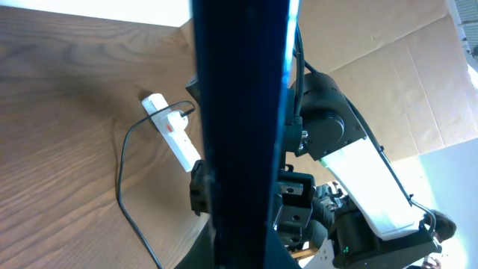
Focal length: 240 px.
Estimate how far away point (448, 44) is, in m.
0.71
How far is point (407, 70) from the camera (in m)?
0.76
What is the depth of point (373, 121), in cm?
84.0
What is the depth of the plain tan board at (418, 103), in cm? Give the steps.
True span ≈ 38.9 cm
Edge pixels: (389, 44), (440, 148)
Apparent span = sqrt((440 - 389)^2 + (148 - 44)^2) = 116 px
Depth = focal length * true span / apparent span = 240 * 38.9 / 116 = 80.5 cm
